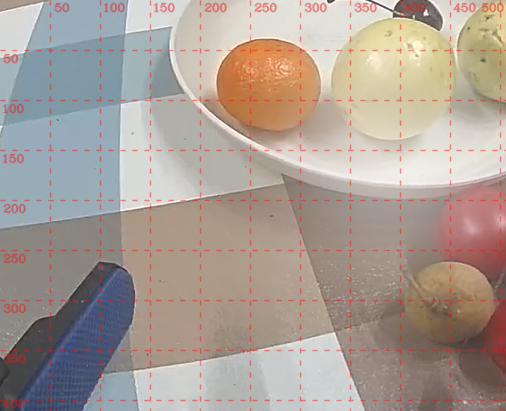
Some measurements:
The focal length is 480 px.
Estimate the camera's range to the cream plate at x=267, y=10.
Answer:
25.5 centimetres.
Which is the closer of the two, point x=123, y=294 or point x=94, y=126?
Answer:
Point x=123, y=294.
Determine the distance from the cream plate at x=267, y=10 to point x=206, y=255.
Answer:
15.6 centimetres.
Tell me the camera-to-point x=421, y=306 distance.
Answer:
13.3 centimetres.
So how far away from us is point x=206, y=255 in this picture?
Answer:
17.0 centimetres.
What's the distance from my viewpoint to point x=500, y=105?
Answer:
20.6 centimetres.
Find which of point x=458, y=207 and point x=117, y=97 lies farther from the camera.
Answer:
Point x=117, y=97.
